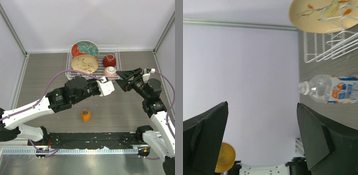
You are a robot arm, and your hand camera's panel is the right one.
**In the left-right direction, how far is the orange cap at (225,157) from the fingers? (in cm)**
4.7 cm to the left

